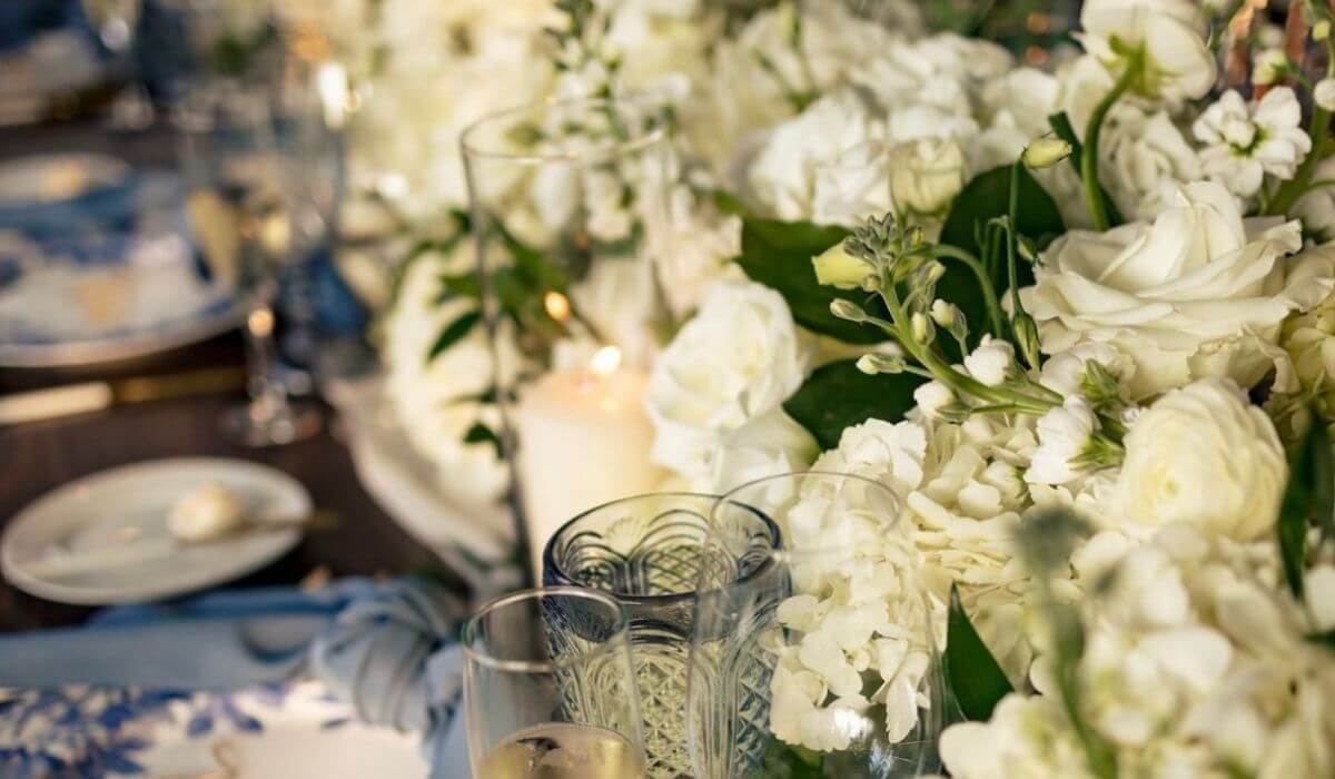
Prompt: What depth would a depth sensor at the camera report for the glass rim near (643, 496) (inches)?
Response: 28.9

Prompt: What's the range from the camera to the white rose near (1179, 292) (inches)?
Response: 26.8

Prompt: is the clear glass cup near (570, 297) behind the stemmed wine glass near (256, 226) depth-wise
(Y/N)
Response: N.

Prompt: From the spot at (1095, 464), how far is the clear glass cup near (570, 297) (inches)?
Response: 13.8

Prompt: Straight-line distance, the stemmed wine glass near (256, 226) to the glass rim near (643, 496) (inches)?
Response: 26.0

